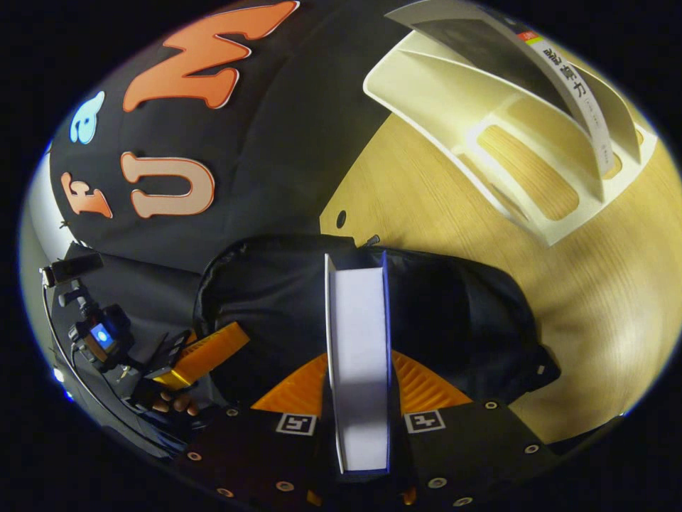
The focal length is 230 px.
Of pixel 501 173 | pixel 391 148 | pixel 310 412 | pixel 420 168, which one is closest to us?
pixel 310 412

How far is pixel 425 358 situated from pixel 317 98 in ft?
1.85

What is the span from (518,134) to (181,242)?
1.02m

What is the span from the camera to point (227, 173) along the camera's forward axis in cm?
52.9

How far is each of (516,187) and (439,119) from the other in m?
0.15

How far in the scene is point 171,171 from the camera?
450 mm

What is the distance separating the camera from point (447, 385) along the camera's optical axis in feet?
0.28

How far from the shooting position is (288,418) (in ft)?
0.20

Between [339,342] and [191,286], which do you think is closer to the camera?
[339,342]

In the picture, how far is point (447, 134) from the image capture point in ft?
0.84

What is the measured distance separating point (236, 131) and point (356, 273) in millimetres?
515

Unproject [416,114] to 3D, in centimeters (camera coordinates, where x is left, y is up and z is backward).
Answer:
(-9.5, 21.1, -23.0)

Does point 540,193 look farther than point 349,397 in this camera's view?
Yes

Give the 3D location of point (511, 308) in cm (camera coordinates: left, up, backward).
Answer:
(-17.0, -5.9, -17.6)

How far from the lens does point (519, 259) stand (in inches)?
7.58

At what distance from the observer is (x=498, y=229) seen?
22.1 cm

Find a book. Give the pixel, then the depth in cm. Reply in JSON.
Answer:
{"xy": [358, 334], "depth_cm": 11.8}

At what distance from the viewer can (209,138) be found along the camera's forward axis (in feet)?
1.34
